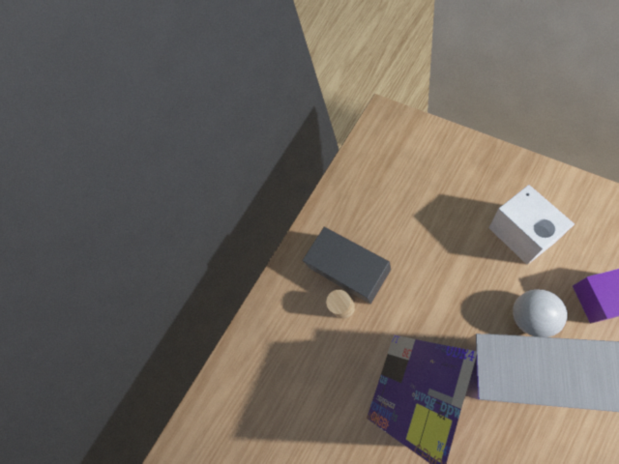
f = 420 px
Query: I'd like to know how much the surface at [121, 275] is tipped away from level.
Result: 90 deg
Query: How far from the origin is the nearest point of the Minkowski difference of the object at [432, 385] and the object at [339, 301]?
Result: 0.061 meters
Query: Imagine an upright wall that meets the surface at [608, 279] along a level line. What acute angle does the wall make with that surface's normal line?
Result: 0 deg
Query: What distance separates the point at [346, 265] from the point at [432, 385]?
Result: 0.184 meters
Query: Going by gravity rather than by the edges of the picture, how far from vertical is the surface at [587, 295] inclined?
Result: 0 deg
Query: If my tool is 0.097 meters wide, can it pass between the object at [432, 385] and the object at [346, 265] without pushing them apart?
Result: no
